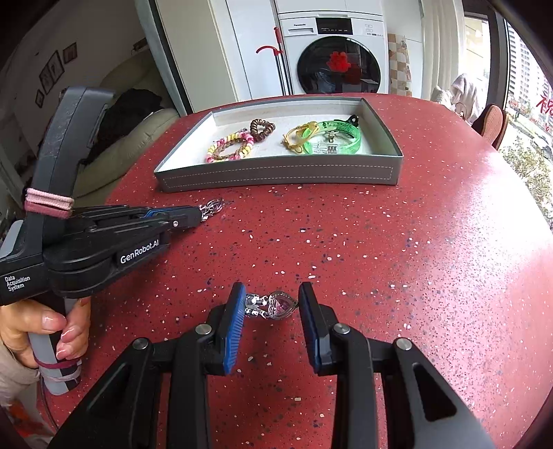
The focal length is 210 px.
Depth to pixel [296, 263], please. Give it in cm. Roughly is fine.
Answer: 16 centimetres from the camera.
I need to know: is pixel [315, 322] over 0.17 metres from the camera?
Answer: no
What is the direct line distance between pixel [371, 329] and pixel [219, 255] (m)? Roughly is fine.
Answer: My estimate is 0.13 metres.
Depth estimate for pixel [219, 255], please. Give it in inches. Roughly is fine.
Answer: Close to 7 inches.
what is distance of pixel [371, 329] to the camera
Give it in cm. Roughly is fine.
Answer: Looks like 12 centimetres.
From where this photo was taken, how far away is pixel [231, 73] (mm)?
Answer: Depth: 792 millimetres.
